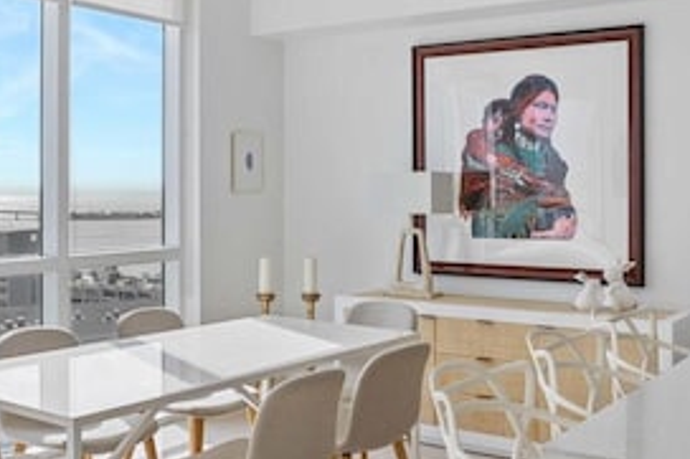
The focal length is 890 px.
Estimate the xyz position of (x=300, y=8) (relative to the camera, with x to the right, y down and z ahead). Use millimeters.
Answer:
(-273, -1331, 5305)

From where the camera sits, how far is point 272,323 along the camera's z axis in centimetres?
402

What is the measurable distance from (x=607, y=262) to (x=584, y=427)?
319 centimetres

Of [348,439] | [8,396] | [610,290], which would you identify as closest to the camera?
[8,396]

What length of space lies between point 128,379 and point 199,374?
0.78 ft

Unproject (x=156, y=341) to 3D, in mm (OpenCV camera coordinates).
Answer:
(-769, 451, 3565)

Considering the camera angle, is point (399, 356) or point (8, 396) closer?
point (8, 396)

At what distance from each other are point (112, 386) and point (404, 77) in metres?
3.10

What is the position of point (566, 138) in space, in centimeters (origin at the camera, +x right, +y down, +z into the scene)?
(117, -48, 474)

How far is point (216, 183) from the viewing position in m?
5.28

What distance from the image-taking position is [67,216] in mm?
4531

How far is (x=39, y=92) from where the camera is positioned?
4.48 m

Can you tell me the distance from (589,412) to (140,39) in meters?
3.68

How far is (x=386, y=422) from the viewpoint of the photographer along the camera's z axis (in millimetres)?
3217

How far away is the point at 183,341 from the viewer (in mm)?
3559

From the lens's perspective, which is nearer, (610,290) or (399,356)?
(399,356)

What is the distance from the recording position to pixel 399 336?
376cm

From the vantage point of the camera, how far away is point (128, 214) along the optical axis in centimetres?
498

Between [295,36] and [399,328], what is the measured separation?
6.95 ft

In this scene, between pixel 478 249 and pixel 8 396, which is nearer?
pixel 8 396

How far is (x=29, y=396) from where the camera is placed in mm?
2601

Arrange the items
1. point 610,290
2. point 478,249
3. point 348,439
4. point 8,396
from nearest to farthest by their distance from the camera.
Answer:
1. point 8,396
2. point 348,439
3. point 610,290
4. point 478,249

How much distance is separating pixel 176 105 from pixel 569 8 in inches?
90.2
